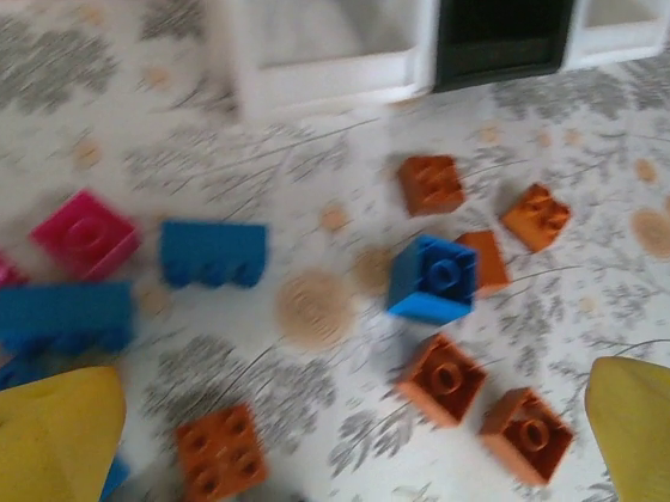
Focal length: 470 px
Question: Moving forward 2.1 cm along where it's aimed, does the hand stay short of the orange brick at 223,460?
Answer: yep

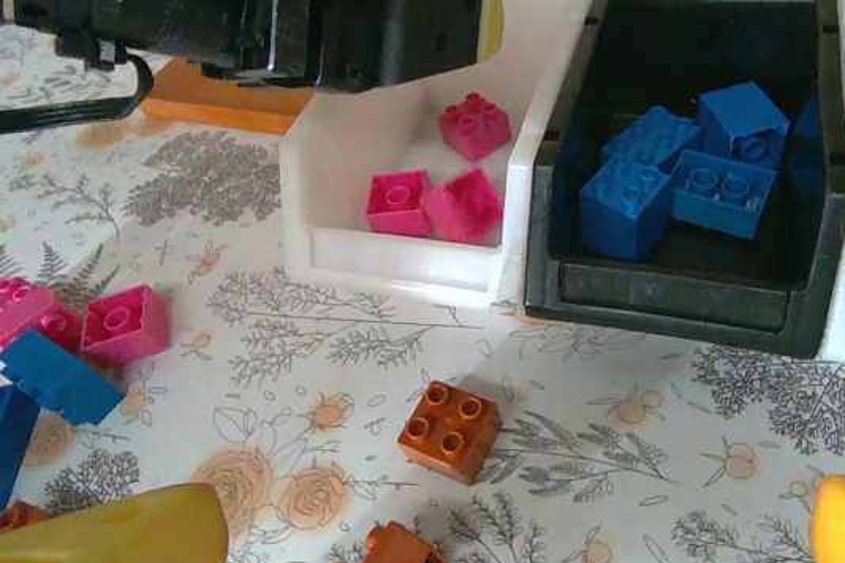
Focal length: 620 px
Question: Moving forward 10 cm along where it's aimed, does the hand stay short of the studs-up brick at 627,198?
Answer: yep

